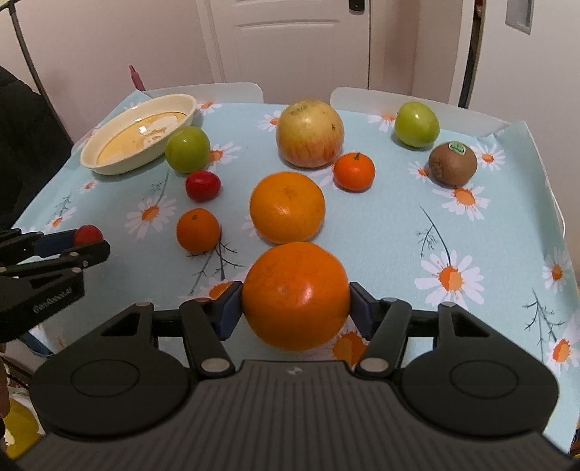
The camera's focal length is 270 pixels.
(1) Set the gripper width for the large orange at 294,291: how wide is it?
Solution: 5.0 centimeters
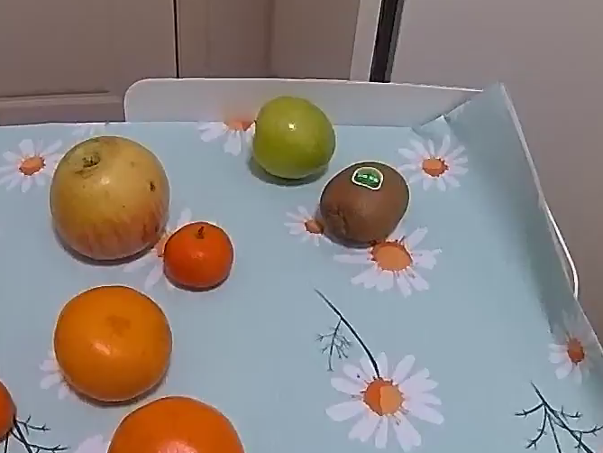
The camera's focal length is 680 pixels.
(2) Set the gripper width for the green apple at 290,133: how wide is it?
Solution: 5.3 centimeters
